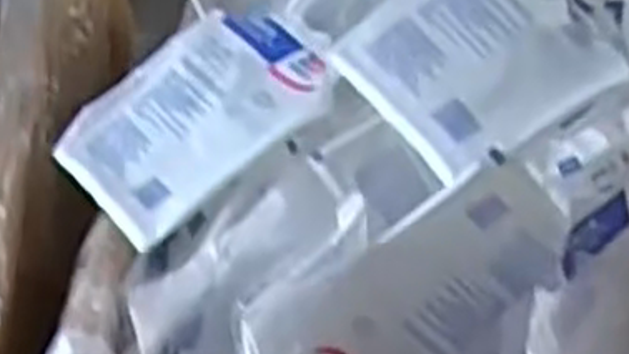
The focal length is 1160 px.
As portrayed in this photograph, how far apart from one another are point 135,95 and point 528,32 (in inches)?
9.70

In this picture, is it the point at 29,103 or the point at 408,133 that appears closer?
the point at 408,133

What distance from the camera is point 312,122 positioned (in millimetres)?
698

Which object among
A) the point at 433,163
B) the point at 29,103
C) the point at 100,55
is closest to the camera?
the point at 433,163

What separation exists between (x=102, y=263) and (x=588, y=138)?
11.07 inches

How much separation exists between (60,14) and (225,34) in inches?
6.46

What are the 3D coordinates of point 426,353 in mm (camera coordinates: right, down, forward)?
(64, 101, 670)

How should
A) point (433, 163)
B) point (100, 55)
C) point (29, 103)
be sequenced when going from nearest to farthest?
point (433, 163), point (29, 103), point (100, 55)

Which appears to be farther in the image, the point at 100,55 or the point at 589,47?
the point at 100,55

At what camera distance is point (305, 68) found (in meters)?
0.721

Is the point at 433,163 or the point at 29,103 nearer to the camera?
the point at 433,163

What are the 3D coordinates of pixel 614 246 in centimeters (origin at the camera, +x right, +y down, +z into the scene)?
(16.4, 3.9, 66.3)

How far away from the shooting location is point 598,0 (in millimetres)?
713

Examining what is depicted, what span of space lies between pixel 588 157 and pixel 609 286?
0.072m

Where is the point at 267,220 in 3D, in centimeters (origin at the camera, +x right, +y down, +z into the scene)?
(-2.8, 2.5, 67.3)

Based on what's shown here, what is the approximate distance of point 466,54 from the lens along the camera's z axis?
0.689 meters

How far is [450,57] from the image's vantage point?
2.263ft

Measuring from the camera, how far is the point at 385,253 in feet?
2.024

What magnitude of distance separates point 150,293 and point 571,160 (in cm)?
24.4

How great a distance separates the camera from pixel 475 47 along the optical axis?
0.691 metres

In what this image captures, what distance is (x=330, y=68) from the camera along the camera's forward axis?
71.0 cm

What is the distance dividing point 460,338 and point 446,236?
0.262 ft

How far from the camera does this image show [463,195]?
1.988ft
